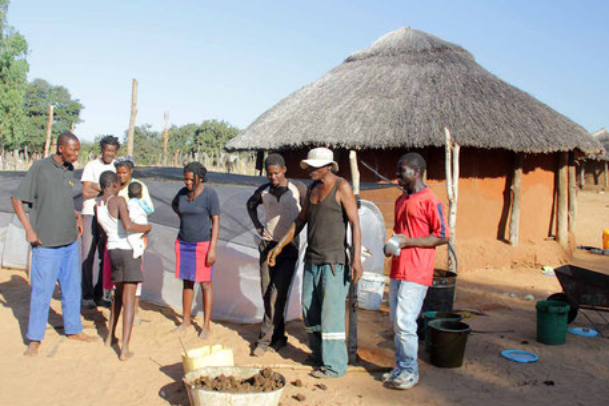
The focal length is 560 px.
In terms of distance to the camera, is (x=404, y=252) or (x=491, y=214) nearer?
(x=404, y=252)

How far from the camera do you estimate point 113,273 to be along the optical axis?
190 inches

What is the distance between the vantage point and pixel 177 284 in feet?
22.1

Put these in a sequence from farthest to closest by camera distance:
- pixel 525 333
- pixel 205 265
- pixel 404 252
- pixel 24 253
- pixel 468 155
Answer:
1. pixel 468 155
2. pixel 24 253
3. pixel 525 333
4. pixel 205 265
5. pixel 404 252

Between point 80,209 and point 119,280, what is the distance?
9.49 ft

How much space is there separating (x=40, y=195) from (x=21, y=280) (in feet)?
12.7

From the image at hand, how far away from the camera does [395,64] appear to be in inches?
522

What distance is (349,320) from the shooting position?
4948 mm

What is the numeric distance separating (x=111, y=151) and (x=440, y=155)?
6662mm

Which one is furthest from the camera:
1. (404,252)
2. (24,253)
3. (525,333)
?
(24,253)

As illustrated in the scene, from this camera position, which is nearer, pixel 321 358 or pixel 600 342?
pixel 321 358

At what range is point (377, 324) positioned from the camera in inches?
258

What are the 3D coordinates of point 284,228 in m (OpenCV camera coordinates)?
(-0.18, 0.22, 4.93)

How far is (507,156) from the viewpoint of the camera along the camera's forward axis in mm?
11724

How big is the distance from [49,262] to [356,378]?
2819 millimetres

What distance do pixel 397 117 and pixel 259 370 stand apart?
797 cm

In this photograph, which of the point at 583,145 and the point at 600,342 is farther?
the point at 583,145

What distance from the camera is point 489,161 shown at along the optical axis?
11.5 meters

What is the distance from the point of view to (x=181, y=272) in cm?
538

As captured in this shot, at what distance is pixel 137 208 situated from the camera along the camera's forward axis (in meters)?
4.99

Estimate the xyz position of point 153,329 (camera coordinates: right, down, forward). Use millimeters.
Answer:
(-1585, 1333, 5825)

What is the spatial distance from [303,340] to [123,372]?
73.3 inches

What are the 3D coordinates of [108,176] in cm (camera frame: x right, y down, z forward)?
(-180, -24, 510)
